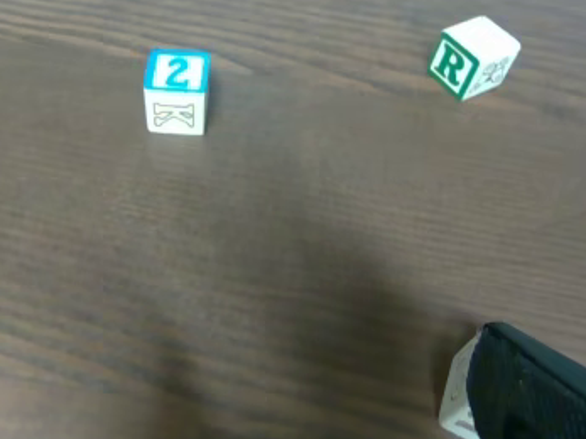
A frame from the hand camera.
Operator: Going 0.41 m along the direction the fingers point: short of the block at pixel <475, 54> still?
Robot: No
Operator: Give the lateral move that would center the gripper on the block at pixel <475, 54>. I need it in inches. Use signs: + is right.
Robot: 5.3
